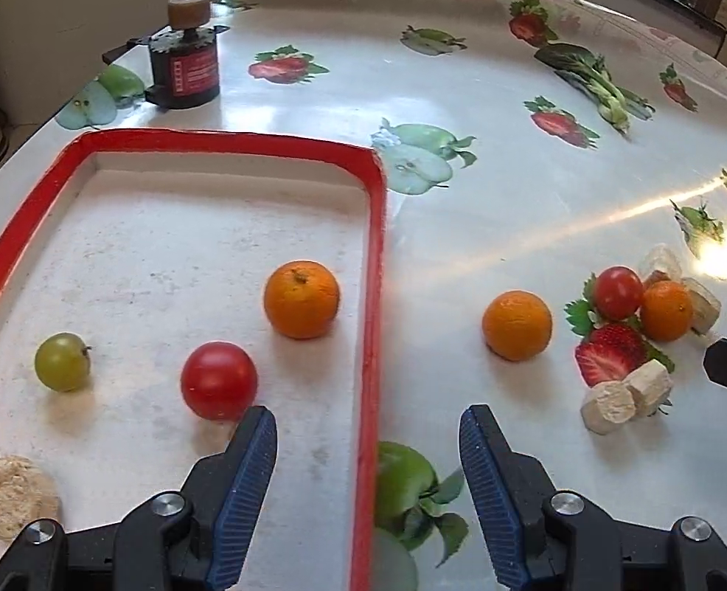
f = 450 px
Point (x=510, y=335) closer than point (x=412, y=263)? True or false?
true
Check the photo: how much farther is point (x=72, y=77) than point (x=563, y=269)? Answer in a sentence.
Measured from the camera, point (x=72, y=77) sits behind point (x=563, y=269) by 112.0 centimeters.
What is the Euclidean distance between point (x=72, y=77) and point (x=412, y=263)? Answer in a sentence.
The estimated distance from point (x=412, y=263) to point (x=72, y=77) is 184.9 centimeters.
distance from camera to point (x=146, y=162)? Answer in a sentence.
The camera sees point (x=146, y=162) at a depth of 27.1 centimeters.
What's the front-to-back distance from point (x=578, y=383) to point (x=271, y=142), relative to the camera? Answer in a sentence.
Compared with point (x=578, y=383), point (x=271, y=142) is farther from the lens by 4.7 centimeters.
